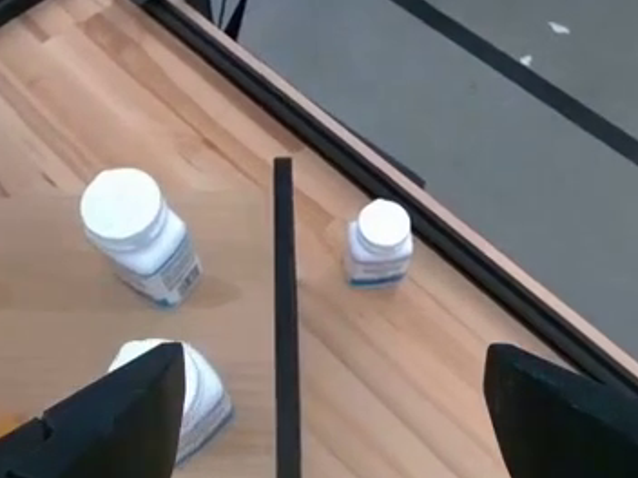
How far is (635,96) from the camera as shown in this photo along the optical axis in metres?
1.703

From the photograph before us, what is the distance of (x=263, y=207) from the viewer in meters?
0.370

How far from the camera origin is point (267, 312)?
33.9 centimetres

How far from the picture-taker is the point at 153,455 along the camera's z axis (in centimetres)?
8.5

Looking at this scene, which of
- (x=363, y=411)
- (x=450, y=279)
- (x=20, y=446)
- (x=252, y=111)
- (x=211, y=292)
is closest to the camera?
(x=20, y=446)

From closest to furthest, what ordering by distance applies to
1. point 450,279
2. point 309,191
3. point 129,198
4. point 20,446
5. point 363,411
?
point 20,446
point 129,198
point 363,411
point 450,279
point 309,191

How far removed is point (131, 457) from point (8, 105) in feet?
2.015

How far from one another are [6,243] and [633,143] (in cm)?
166.0

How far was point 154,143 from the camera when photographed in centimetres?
57.3

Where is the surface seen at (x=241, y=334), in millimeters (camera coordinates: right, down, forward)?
(-45, 55, 333)

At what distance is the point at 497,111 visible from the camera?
1663 millimetres

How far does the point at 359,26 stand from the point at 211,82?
1.308 meters

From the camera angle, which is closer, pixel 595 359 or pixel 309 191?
pixel 595 359

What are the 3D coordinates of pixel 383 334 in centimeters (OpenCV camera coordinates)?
(5.3, 8.0, 49.1)

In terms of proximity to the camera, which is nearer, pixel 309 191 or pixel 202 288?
pixel 202 288

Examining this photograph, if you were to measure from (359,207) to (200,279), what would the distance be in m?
0.232

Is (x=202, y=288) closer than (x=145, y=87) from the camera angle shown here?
Yes

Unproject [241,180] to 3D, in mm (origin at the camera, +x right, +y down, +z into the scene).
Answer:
(-74, -55, 556)

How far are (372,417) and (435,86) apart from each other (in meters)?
1.400

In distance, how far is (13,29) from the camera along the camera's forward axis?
2.092ft

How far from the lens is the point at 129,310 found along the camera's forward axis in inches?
13.27

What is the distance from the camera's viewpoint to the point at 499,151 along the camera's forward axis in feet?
5.255

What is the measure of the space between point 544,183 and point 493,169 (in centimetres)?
13.3
